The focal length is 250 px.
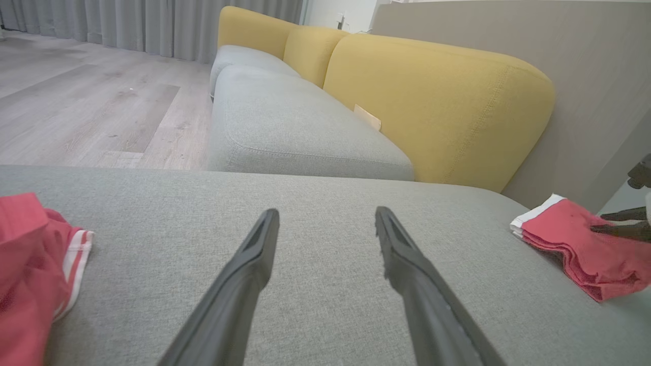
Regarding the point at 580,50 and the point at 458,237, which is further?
the point at 580,50

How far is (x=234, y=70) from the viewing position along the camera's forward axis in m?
1.174

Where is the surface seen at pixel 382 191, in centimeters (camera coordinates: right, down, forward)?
(9.6, -0.5, 41.8)

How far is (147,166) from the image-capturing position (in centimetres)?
94.1

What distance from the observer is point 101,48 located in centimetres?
243.4

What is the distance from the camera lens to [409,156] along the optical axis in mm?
831

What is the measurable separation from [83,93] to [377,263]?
76.55 inches

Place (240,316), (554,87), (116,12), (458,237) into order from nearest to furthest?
(240,316)
(458,237)
(554,87)
(116,12)

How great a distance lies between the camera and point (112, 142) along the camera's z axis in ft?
3.345

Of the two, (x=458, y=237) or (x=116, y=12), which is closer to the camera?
(x=458, y=237)

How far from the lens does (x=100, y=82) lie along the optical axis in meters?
1.580

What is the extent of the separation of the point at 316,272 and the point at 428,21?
143.1 centimetres

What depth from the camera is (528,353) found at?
0.213 metres

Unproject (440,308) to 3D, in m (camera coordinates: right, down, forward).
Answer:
(0.028, 0.028, 0.061)

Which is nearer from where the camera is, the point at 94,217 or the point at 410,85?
the point at 94,217

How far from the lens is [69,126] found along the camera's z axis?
3.396 feet

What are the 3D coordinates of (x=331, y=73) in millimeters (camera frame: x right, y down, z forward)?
(36, -707, 1446)

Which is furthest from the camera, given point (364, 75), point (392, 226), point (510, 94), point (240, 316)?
point (364, 75)

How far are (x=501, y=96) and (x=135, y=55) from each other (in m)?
3.343

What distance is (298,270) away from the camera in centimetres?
22.2

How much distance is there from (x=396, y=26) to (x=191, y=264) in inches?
65.83

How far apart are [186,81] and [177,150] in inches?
54.92

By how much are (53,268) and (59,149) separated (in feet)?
3.811
